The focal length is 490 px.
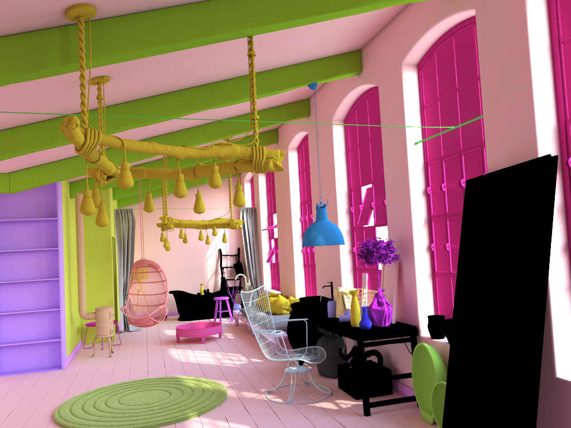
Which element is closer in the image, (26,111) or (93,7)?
(93,7)

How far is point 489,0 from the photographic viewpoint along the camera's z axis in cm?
392

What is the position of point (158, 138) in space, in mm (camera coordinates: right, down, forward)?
(-1909, -1223, 7443)

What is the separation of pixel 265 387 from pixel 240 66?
12.4 feet

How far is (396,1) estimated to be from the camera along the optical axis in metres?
4.14

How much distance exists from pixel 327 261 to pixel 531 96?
14.8 ft

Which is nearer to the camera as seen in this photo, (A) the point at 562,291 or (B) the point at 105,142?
(B) the point at 105,142

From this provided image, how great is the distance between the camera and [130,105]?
5.39m

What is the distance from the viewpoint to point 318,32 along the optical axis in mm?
5077

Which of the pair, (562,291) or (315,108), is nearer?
(562,291)

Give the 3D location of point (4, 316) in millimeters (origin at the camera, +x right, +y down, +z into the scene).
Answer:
(-4338, 1501, 7641)

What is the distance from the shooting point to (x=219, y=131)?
7.71 metres

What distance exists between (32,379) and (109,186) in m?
3.56

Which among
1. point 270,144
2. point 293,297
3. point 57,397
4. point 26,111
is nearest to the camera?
point 26,111

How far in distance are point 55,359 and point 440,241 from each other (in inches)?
244

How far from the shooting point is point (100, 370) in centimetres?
741

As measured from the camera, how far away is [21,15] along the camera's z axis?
10.1 ft

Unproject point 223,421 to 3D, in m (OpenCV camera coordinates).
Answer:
(-0.62, 2.01, 4.94)

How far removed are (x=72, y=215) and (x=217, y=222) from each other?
2699mm

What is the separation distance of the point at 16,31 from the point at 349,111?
4.73 metres

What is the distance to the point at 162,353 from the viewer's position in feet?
27.9

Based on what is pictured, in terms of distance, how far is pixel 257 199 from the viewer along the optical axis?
12.1 meters

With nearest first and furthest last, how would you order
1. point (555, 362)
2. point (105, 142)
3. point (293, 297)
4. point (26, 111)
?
point (105, 142), point (555, 362), point (26, 111), point (293, 297)
